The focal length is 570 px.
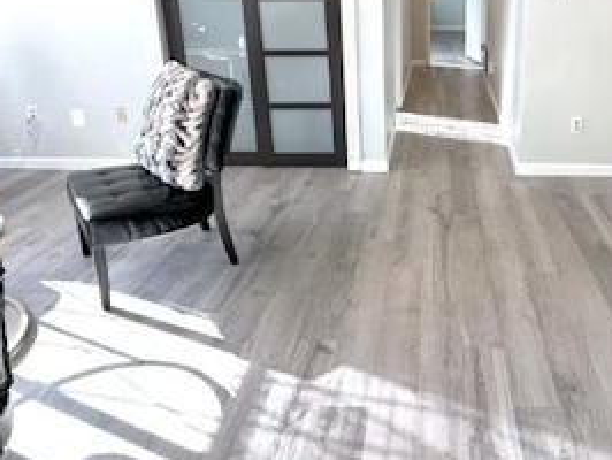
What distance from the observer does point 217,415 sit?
6.83 ft

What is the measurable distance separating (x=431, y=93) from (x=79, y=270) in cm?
419

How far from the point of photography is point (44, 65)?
4.18 m

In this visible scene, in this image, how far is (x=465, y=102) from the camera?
5612 mm

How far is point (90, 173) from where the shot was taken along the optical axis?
2.96 m

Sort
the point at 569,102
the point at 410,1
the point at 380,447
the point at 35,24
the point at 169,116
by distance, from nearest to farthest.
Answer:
the point at 380,447
the point at 169,116
the point at 569,102
the point at 35,24
the point at 410,1

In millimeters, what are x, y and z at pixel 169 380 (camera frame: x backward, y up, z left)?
(-2266, -506, 439)

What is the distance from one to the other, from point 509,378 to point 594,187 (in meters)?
1.99

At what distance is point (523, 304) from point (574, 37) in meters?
1.93

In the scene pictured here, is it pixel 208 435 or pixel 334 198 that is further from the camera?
pixel 334 198

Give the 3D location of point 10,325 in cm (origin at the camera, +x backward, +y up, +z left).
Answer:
(-217, -28, 91)

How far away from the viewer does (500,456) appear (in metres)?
1.76

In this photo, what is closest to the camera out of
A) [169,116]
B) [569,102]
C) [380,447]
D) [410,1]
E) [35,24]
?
[380,447]

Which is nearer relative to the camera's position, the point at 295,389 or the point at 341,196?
the point at 295,389

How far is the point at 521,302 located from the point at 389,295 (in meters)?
0.58

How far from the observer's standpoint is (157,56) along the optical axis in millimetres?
3952

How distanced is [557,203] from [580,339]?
4.41ft

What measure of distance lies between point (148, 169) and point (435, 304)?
4.90 ft

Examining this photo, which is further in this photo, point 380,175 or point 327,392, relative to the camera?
point 380,175

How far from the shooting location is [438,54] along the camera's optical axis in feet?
26.6

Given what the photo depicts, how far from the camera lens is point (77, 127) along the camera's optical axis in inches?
171

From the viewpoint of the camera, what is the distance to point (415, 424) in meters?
1.92

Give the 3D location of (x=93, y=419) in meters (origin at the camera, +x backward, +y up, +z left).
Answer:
(-2.14, -0.59, 0.64)
